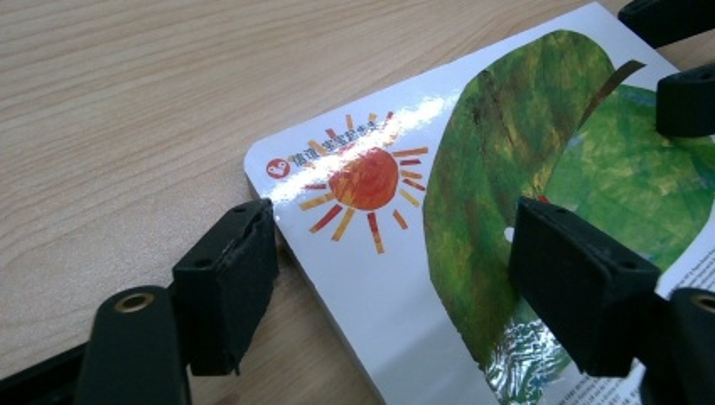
If I'm looking through this camera, how far away is the spot at pixel 76,314? (in centimeters) Return JSON.
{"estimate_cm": 9.2}
How far is the spot at pixel 155,264 located from the spot at pixel 159,193? (in centimeters) Return JSON.
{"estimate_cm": 2.2}
the depth at the spot at pixel 638,334? (in centimeters) Return JSON.
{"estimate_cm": 6.1}
Would you say the spot at pixel 155,264 is behind the spot at pixel 257,100, depth-wise, from the camera's view? Return JSON.
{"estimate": false}
Is the distance from the camera to the spot at pixel 272,61 smaller than the distance from the camera to the spot at pixel 159,193? Return JSON.
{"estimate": false}
Give me the range from the camera to the spot at pixel 213,90. (in centimeters) Return JSON.
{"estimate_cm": 13.0}
